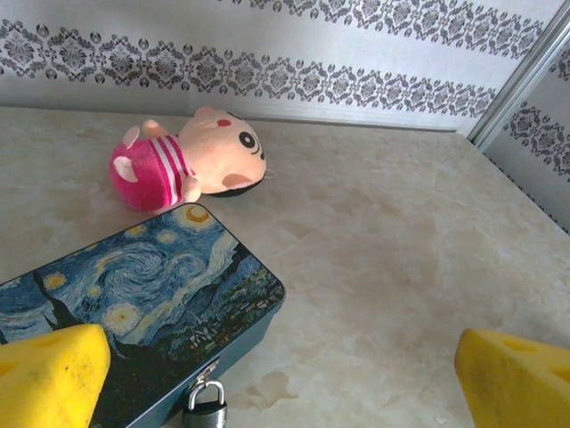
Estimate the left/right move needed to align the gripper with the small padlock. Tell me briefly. Probably 5.4 cm left.
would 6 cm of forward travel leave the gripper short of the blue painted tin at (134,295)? yes
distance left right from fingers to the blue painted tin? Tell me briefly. 10.4 cm left, approximately.
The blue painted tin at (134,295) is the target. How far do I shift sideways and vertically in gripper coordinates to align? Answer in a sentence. It's 10.4 cm left and 8.7 cm down in the gripper's frame.
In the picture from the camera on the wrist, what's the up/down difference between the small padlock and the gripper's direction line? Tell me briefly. Around 16.3 cm down, I think.
